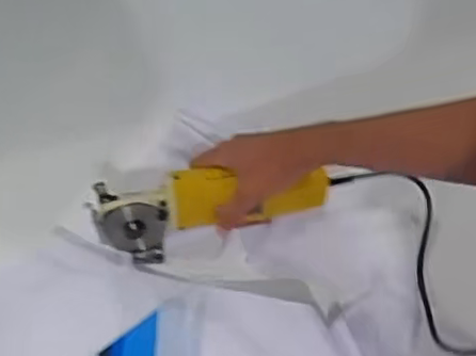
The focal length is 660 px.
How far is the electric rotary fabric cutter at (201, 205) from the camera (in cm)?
68.4
